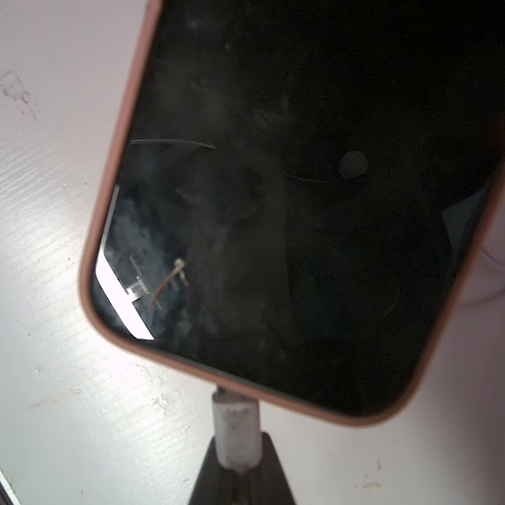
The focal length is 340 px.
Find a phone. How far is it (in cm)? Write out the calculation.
Position in the image: (332, 96)
Opposite edges: (128, 85), (497, 201)
Span in pixels = √((497 − 128)² + (201 − 85)²) = 387 px
Real span ≈ 7.6 cm
Distance from the camera = focal length × real span / span in pixels = 340 × 7.6 / 387 = 6.7 cm
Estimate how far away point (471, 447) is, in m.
0.20
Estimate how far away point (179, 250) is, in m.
0.07
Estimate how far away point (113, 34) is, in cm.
17.8
